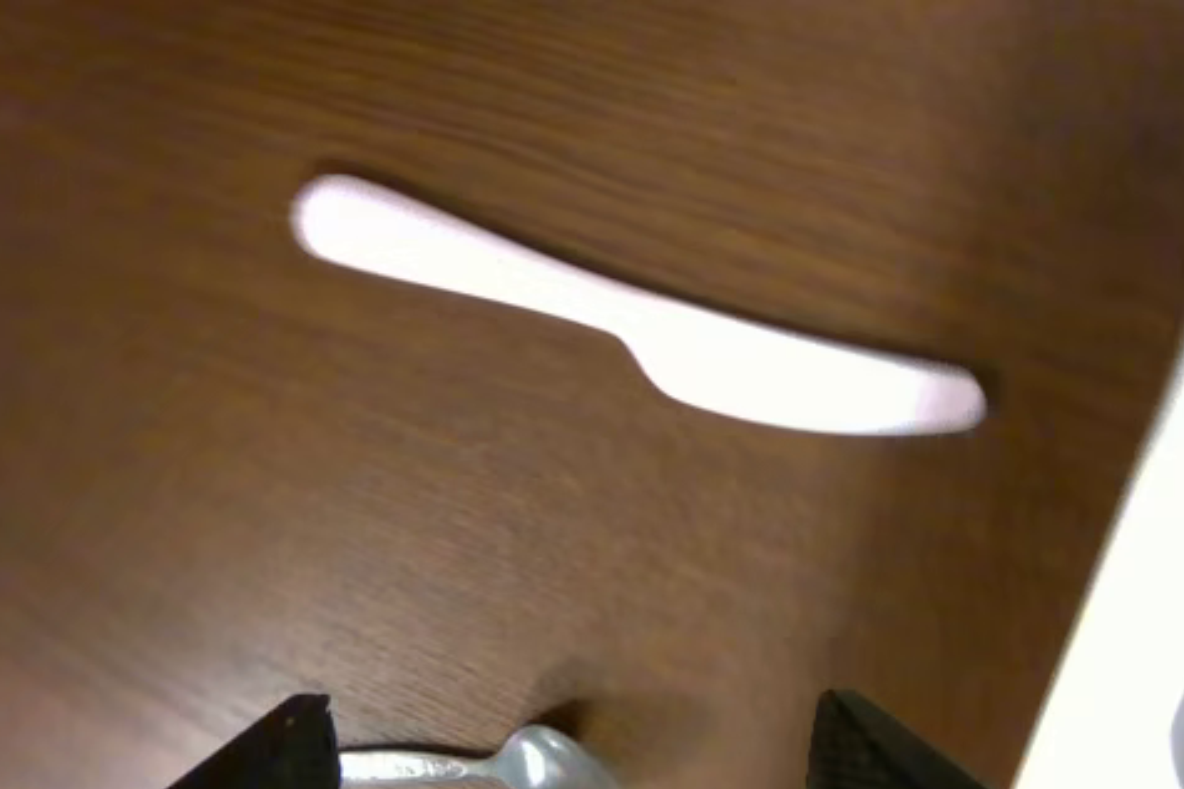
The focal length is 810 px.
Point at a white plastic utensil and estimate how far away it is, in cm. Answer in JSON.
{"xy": [779, 377], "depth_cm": 19.1}
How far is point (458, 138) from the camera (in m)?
0.207
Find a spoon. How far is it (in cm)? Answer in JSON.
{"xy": [553, 772], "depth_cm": 22.1}
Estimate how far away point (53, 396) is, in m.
0.255
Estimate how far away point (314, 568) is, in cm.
23.4
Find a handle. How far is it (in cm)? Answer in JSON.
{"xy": [364, 225], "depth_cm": 21.6}
